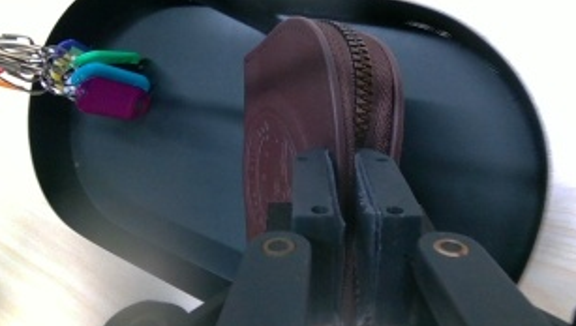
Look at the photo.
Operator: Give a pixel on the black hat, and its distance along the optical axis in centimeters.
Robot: This image doesn't seem to have a black hat in it.
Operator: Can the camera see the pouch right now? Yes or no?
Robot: Yes
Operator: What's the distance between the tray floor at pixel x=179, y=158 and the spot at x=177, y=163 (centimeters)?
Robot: Around 0.4 cm
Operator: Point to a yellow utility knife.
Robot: There isn't a yellow utility knife in this view.
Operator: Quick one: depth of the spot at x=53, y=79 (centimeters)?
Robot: Around 21.6 cm
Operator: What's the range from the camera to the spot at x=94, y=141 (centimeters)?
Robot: Around 28.0 cm
